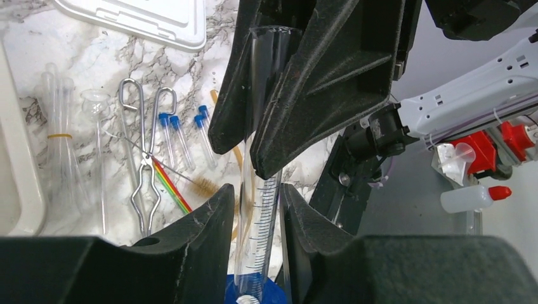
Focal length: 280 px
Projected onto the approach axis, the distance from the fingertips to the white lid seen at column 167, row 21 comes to 36.9 centimeters.
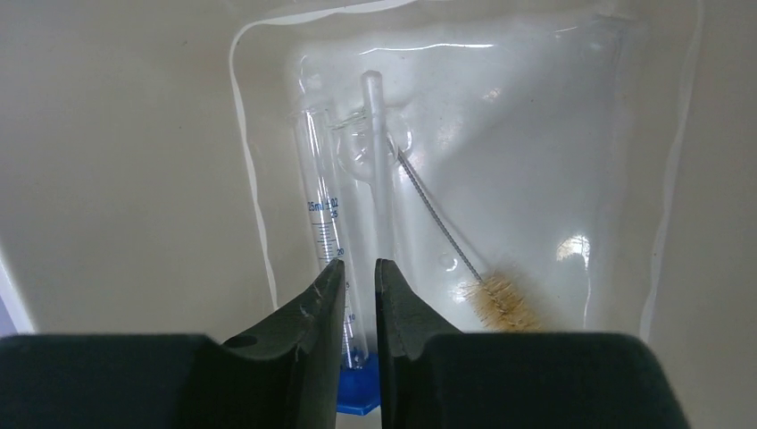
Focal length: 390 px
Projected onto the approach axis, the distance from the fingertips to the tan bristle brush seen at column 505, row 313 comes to 1.5 centimeters.
